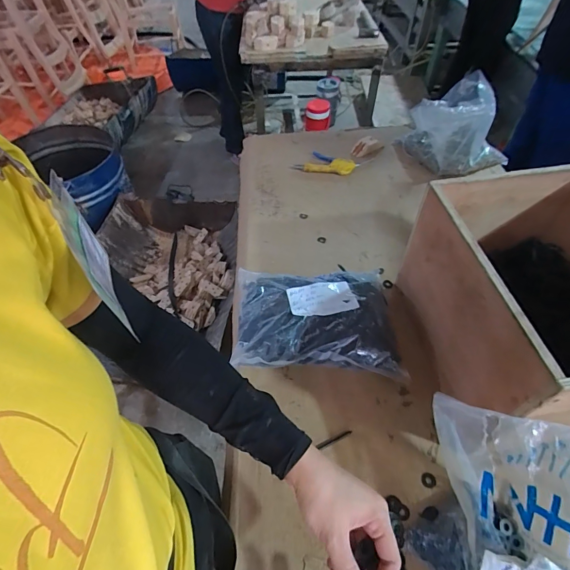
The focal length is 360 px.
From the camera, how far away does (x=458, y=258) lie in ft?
1.571

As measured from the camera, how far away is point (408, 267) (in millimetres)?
642

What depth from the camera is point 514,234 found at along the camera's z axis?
62.7cm

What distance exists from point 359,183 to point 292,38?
3.363 feet

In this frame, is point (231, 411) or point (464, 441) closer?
point (231, 411)

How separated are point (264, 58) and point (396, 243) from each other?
1214 mm

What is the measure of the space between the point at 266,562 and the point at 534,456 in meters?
0.333

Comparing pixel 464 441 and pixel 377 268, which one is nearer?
pixel 464 441

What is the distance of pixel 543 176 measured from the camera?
52.5 centimetres

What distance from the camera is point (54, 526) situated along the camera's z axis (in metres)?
0.169

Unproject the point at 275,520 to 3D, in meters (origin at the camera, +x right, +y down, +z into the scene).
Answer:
(-0.013, 0.306, 0.466)

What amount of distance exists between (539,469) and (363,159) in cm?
78.3

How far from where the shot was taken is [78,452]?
0.183 meters

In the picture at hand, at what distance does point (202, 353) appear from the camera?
1.225ft

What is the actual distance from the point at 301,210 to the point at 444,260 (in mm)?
402

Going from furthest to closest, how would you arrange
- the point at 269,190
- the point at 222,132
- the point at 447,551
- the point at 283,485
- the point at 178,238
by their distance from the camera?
the point at 222,132, the point at 178,238, the point at 269,190, the point at 283,485, the point at 447,551

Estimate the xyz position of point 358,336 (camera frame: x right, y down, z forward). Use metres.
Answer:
(0.113, 0.079, 0.557)

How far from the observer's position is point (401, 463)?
19.99 inches

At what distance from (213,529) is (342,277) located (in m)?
0.416

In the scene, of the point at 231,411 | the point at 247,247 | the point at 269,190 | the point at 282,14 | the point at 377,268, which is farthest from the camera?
the point at 282,14

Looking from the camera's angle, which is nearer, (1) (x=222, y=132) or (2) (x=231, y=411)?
(2) (x=231, y=411)

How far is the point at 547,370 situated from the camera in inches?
13.72

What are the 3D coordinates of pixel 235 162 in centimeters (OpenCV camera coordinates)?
(-32.7, -80.5, 235.5)
